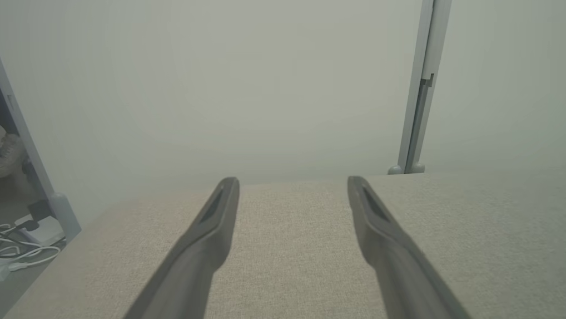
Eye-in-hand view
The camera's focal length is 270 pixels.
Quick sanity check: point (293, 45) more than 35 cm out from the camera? yes
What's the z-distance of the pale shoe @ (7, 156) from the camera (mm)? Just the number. 1205
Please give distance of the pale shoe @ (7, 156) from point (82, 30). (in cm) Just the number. 102.4
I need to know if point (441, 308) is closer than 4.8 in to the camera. yes
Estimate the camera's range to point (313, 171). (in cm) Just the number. 78.5
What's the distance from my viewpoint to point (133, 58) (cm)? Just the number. 63.3
